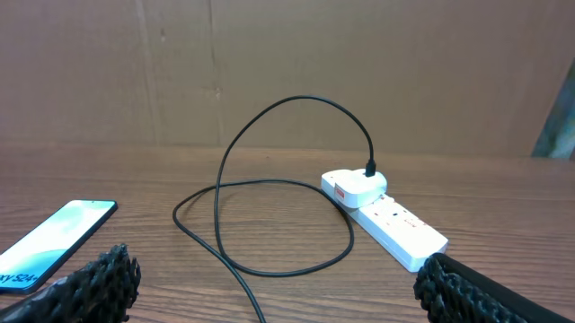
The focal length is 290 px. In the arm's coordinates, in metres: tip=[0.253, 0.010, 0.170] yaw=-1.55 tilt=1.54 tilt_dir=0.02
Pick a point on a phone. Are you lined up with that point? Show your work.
Phone: pixel (54, 238)
Where the gripper would land, going straight down: below the image
Gap right in the image ≈ -0.288 m
Gap up in the image ≈ 0.206 m
Image right, in the arm's axes = (cos(yaw), sin(yaw)) = (cos(-1.55), sin(-1.55)) = (0.021, -1.000)
Image up, in the arm's axes = (-sin(yaw), cos(yaw)) = (1.000, 0.021)
Move = gap right × image right + gap up × image up = -0.288 × (0.021, -1.000) + 0.206 × (1.000, 0.021) = (0.200, 0.292) m
New position = tip + move = (0.253, 0.010) + (0.200, 0.292) = (0.453, 0.302) m
Distance to move = √(0.200² + 0.292²) = 0.354 m
Lined up (within 0.02 m)? 0.354 ≥ 0.02, so no
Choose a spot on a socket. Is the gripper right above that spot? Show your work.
Socket: pixel (395, 229)
Where the gripper would land, going straight down: below the image
Gap right in the image ≈ 0.134 m
Gap up in the image ≈ 0.210 m
Image right, in the arm's axes = (cos(yaw), sin(yaw)) = (cos(-1.55), sin(-1.55)) = (0.021, -1.000)
Image up, in the arm's axes = (-sin(yaw), cos(yaw)) = (1.000, 0.021)
Move = gap right × image right + gap up × image up = 0.134 × (0.021, -1.000) + 0.210 × (1.000, 0.021) = (0.213, -0.130) m
New position = tip + move = (0.253, 0.010) + (0.213, -0.130) = (0.466, -0.120) m
Distance to move = √(0.213² + (-0.130)²) = 0.250 m
Lined up (within 0.02 m)? 0.250 ≥ 0.02, so no
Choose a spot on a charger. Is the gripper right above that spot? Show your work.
Charger: pixel (361, 187)
Where the gripper would land, going straight down: below the image
Gap right in the image ≈ 0.100 m
Gap up in the image ≈ 0.263 m
Image right, in the arm's axes = (cos(yaw), sin(yaw)) = (cos(-1.55), sin(-1.55)) = (0.021, -1.000)
Image up, in the arm's axes = (-sin(yaw), cos(yaw)) = (1.000, 0.021)
Move = gap right × image right + gap up × image up = 0.100 × (0.021, -1.000) + 0.263 × (1.000, 0.021) = (0.265, -0.094) m
New position = tip + move = (0.253, 0.010) + (0.265, -0.094) = (0.518, -0.084) m
Distance to move = √(0.265² + (-0.094)²) = 0.281 m
Lined up (within 0.02 m)? 0.281 ≥ 0.02, so no
